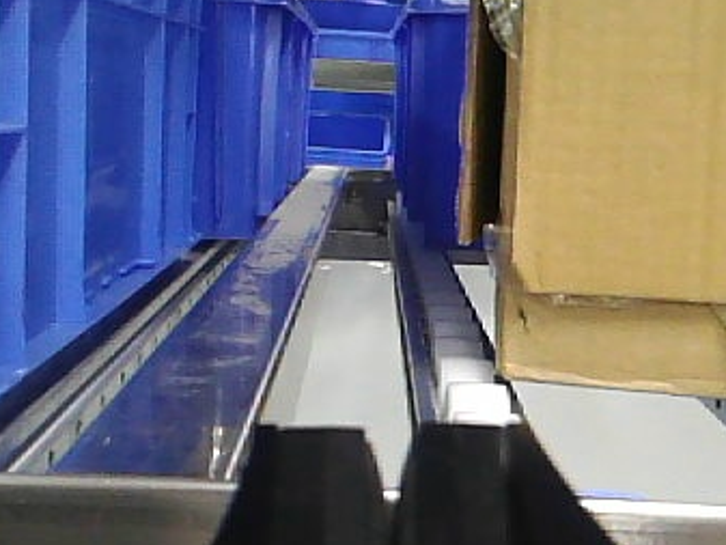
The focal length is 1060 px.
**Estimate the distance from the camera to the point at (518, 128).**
38.3 centimetres

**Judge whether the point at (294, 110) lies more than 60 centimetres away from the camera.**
yes

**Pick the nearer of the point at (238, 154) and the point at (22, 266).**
the point at (22, 266)

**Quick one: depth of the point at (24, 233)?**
36.2 centimetres

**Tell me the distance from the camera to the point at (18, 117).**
33.7 centimetres

